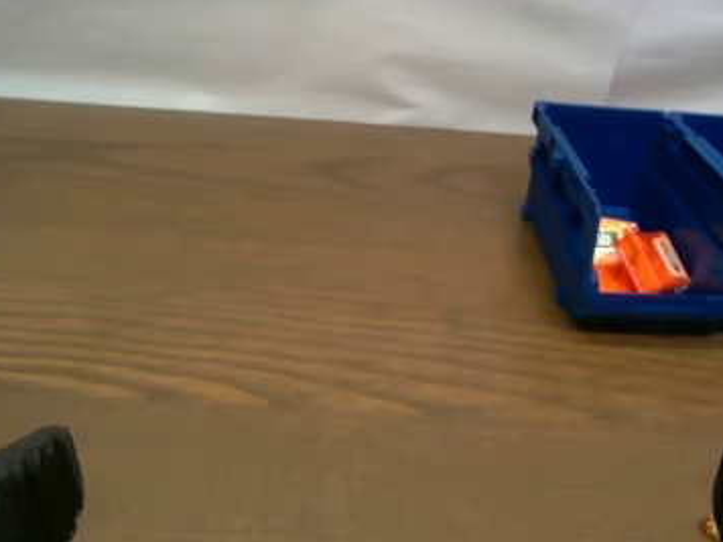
Say someone nudges the orange candies straight away from the middle of the picture. Would it slide left or right?
right
If the camera pans steadily, which direction, left or right, makes the tray near <563, 212> drop out of view soonest?
left
